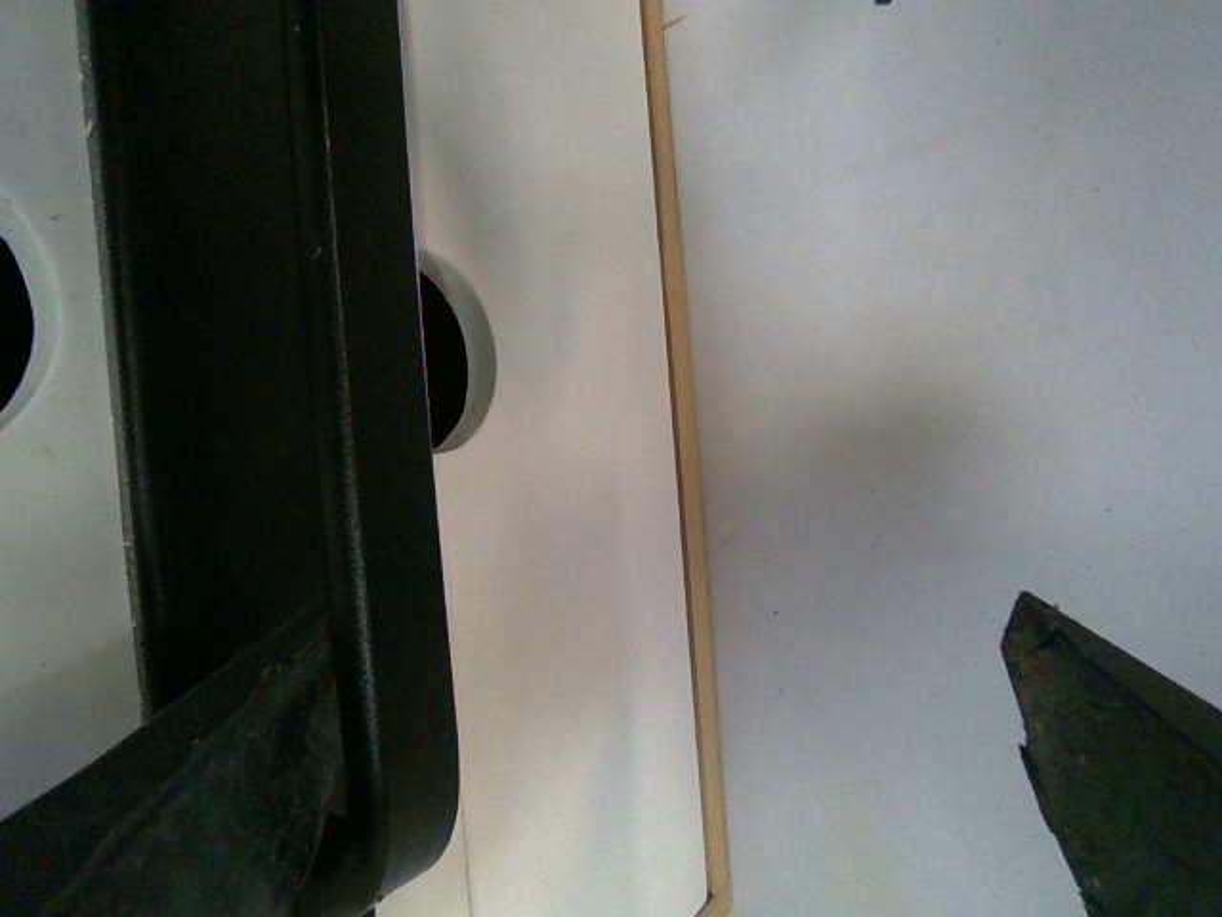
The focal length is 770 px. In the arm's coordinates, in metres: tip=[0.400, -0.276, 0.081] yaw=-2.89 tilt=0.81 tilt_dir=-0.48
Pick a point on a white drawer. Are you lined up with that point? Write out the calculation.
White drawer: at (48, 612)
Going straight down, the gripper lands at: (935, 535)
Error right in the image: about -0.052 m
Error up in the image: about 0.001 m
Image right, in the arm's axes = (cos(yaw), sin(yaw)) = (cos(-2.89), sin(-2.89)) = (-0.969, -0.249)
Image up, in the arm's axes = (-sin(yaw), cos(yaw)) = (0.249, -0.969)
Move = error right * image right + error up * image up = -0.052 * (-0.969, -0.249) + 0.001 * (0.249, -0.969) = (0.051, 0.012) m
Target = tip + move = (0.400, -0.276) + (0.051, 0.012) = (0.451, -0.264) m
Distance to move = sqrt(0.051^2 + 0.012^2) = 0.052 m
Lined up (within 0.02 m)? 0.052 >= 0.02, so no
